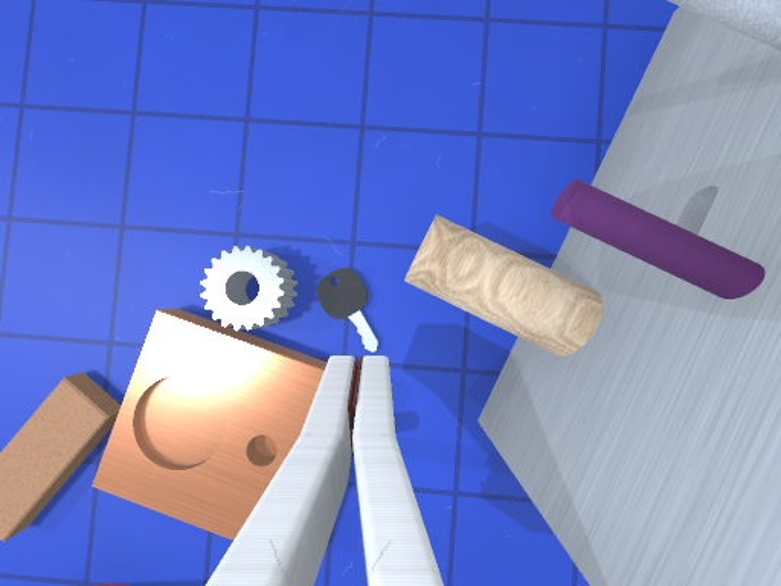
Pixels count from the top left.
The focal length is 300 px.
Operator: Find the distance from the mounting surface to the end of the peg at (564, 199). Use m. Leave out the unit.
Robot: 0.037
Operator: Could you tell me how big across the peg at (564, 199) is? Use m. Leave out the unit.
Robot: 0.008
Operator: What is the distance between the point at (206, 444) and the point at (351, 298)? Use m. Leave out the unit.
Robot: 0.091
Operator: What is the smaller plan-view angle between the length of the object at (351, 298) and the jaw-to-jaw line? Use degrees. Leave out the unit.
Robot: 60
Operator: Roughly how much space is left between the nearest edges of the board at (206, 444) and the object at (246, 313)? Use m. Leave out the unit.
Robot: 0.004
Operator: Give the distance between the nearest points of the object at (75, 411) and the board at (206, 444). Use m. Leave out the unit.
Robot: 0.006
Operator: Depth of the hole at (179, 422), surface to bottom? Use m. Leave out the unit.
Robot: 0.004
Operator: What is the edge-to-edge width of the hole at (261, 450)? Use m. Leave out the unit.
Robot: 0.013
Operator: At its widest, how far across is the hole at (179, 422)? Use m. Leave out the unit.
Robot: 0.041
